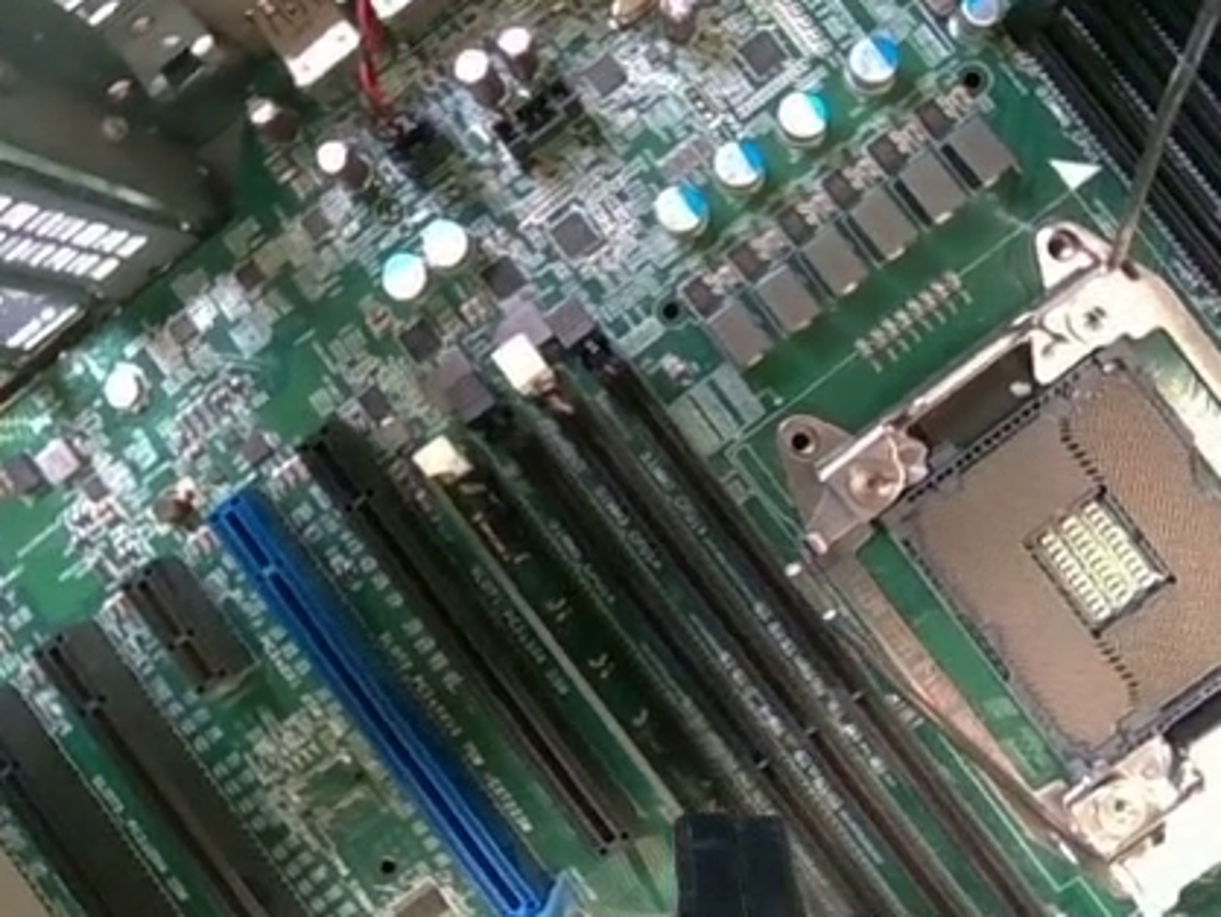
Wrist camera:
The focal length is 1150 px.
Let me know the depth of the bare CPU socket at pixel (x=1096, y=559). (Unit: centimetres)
Close to 20.0 cm.

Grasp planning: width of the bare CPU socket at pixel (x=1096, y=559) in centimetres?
roughly 4.8 cm

